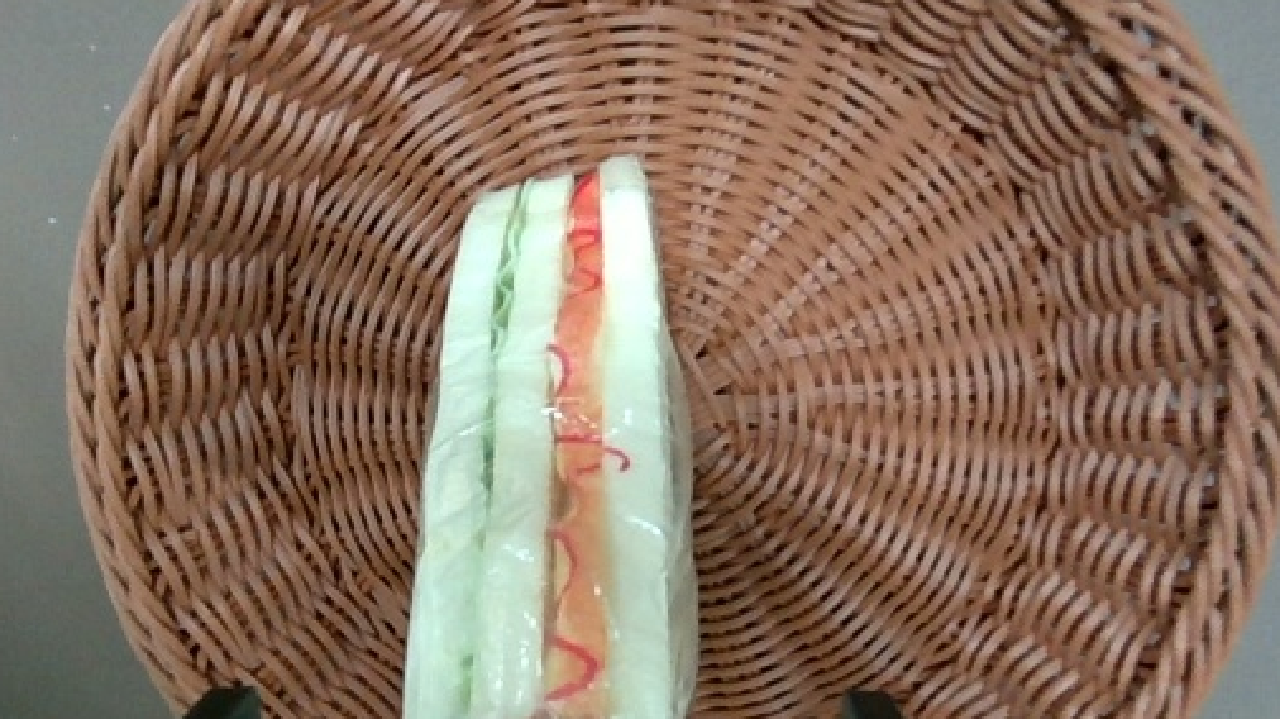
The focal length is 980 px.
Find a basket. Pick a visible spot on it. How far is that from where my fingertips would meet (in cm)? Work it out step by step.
Where the fingertips would meet: pixel (558, 705), depth ≈ 16.3 cm
Basket: pixel (1008, 277), depth ≈ 25.8 cm
Forward = object depth - fingertip depth = 25.8 - 16.3 = 9.5 cm
Right of the fingertips ≈ 11.1 cm
Down from the fingertips ≈ -8.2 cm
Total distance = √(forward² + right² + down²) = √(9.5² + 11.1² + (-8.2)²) = 16.8 cm
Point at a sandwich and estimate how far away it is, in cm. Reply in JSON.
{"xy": [555, 505], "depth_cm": 19.0}
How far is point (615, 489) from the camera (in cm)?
19.4
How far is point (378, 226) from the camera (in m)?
0.273
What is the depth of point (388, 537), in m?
0.289
